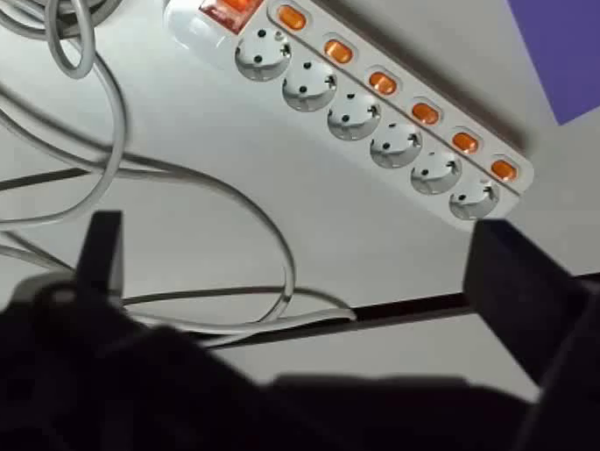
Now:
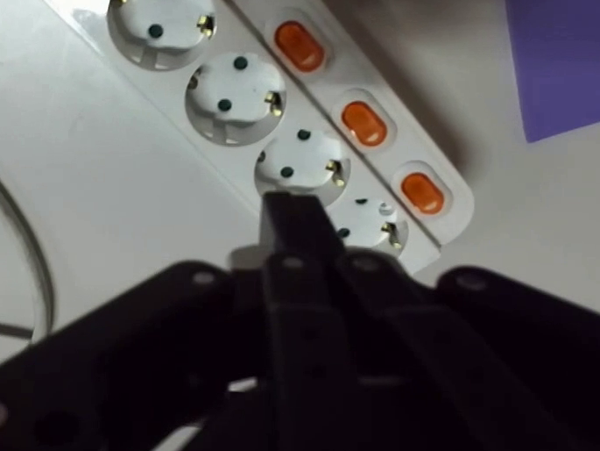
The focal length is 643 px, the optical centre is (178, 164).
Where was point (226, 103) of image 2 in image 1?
[387, 145]
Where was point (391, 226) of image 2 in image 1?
[488, 188]
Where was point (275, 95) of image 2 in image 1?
[413, 135]
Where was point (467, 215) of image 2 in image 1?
[531, 176]
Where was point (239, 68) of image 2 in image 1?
[391, 127]
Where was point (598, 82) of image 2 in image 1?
[593, 86]
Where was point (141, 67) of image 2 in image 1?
[345, 140]
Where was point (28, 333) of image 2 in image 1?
[282, 289]
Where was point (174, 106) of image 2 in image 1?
[364, 156]
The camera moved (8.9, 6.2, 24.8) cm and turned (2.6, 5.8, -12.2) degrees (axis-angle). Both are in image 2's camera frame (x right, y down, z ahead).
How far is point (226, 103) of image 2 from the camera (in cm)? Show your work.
Match in image 1: (387, 145)
Lens distortion: small
Corrected for the turn = (387, 145) rotated by (-2.6, -5.8, 12.2) degrees = (314, 211)
Shift in y = 211 - 103 = 108 px
Pixels from centre = 211 - 164 = 47 px
Depth = (focal length * move down - pixels from centre * move ahead) / shift = (643 * 6.2 - 47 * 24.8) / 108 = (3986.6 - 1165.6) / 108 = 2821 / 108 = 26.1 cm
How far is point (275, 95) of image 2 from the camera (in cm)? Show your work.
Match in image 1: (413, 135)
Lens distortion: small
Corrected for the turn = (413, 135) rotated by (-2.6, -5.8, 12.2) degrees = (340, 206)
Shift in y = 206 - 95 = 111 px
Pixels from centre = 206 - 164 = 42 px
Depth = (focal length * move down - pixels from centre * move ahead) / shift = (643 * 6.2 - 42 * 24.8) / 111 = (3986.6 - 1041.6) / 111 = 2945 / 111 = 26.5 cm
